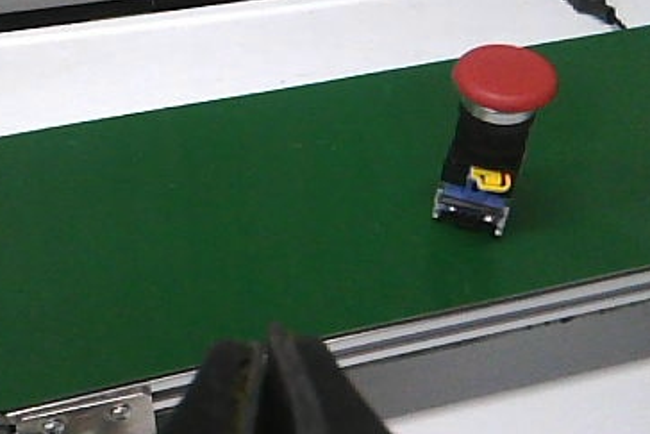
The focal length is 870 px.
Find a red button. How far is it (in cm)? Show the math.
Location: (511, 79)
Edge pixels: (454, 78), (558, 78)
Size in the image = 558 - 454 = 104 px
True size ~ 3.7 cm
Distance = focal length * true size / size in the image = 870 * 3.7 / 104 = 31.0 cm
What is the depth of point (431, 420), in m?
0.389
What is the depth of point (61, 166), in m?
0.402
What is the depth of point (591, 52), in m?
0.456
